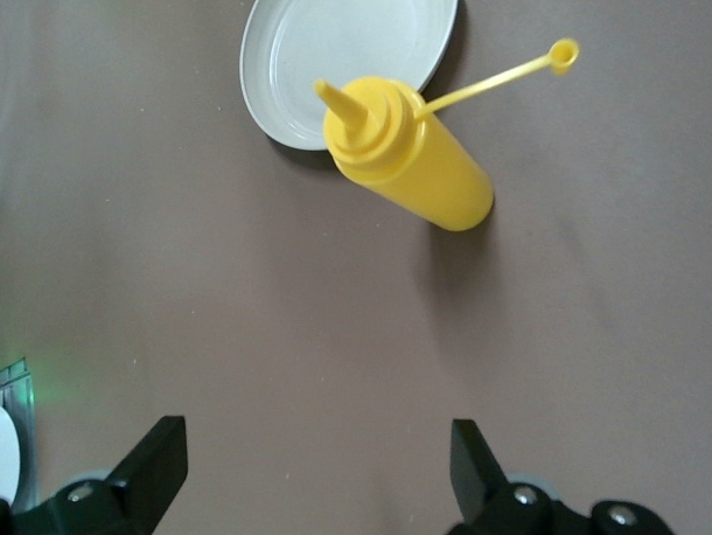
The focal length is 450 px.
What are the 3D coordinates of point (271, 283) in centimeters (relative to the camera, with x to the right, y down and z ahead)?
(-7.3, 1.4, 38.9)

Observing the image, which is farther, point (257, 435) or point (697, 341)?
point (257, 435)

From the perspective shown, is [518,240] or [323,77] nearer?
[518,240]

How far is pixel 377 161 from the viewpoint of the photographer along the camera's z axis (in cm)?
18.7

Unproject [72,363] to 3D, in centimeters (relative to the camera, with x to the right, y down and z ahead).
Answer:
(-32.7, 11.1, 51.5)

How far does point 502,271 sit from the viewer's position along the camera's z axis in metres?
0.297

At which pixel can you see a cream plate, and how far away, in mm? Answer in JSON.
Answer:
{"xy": [350, 42], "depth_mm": 369}

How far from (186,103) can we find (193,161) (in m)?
0.068

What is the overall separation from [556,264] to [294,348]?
0.681ft

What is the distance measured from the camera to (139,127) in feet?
1.651

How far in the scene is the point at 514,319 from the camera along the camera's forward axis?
11.45 inches

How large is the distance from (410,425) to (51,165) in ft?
1.863

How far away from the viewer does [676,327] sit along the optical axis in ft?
0.823

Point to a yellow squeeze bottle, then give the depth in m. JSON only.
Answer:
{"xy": [409, 159], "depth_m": 0.192}

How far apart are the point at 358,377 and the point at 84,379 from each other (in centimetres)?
35.0

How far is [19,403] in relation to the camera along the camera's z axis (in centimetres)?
55.8

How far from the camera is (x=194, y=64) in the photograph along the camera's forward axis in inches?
18.52

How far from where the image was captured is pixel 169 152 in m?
0.474

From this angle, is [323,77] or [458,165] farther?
[323,77]
